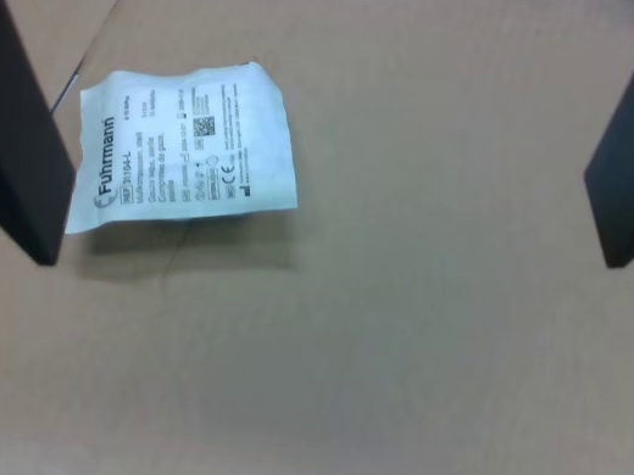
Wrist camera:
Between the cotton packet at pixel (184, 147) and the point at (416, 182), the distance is 101 millimeters.
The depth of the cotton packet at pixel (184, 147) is 284 millimeters.
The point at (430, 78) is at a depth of 348 millimeters.
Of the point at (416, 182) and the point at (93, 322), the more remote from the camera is the point at (416, 182).
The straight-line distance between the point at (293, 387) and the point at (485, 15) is 207 millimeters.
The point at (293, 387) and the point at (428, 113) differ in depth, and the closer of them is the point at (293, 387).
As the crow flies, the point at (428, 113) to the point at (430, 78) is 20 millimeters.
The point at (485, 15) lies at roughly 369 millimeters from the camera.
